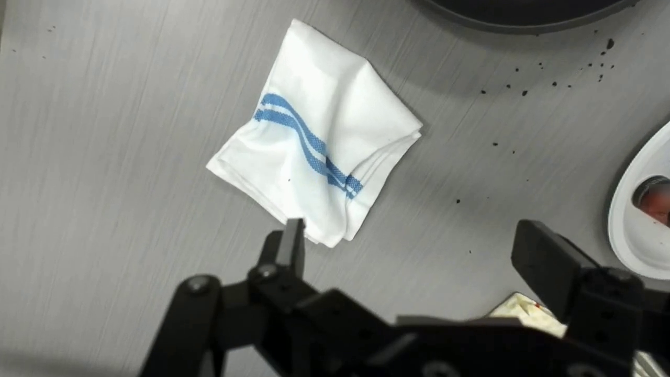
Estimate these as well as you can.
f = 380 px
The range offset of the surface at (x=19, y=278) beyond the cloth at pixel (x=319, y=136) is 8.2 centimeters.
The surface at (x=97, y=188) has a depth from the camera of 36.4 centimeters.
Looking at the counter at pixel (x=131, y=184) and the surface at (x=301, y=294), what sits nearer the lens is the surface at (x=301, y=294).
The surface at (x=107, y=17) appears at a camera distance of 30.2 centimeters.
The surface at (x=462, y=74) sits 33.8 centimeters from the camera.
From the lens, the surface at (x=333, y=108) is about 32.3 centimeters away.
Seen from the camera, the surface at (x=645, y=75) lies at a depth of 34.5 centimeters.
